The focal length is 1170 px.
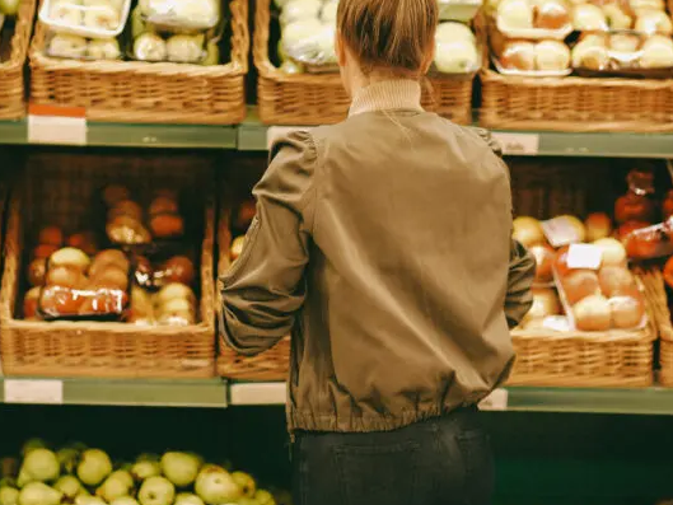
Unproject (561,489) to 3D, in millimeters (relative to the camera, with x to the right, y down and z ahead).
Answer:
(646, 678, 3396)

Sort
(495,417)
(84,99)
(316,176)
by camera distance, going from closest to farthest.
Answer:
(316,176)
(84,99)
(495,417)

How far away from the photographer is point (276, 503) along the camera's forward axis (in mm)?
2924

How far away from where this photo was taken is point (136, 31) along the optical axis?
259cm

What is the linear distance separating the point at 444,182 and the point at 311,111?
0.84 m

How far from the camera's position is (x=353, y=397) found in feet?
5.75

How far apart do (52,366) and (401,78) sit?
1.24 meters

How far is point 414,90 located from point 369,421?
1.64 ft

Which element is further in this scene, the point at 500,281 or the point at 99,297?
the point at 99,297

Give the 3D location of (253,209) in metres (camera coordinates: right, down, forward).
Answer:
(-0.21, -0.11, 2.93)

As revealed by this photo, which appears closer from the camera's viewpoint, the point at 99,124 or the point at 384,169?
the point at 384,169

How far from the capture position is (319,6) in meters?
2.61

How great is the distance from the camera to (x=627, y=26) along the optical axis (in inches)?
107

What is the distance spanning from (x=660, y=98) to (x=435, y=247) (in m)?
1.07

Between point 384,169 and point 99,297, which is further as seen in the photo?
point 99,297

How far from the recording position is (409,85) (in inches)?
68.7

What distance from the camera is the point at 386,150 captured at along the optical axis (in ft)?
5.60

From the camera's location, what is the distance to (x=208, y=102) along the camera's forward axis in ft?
8.25

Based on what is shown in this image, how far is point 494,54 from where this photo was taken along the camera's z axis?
8.76ft

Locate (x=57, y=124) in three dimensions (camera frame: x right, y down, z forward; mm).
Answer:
(-606, -279, 2525)

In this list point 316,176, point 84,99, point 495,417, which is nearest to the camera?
point 316,176

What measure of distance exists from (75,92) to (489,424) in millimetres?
1531

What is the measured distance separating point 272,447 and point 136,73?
1.26 m
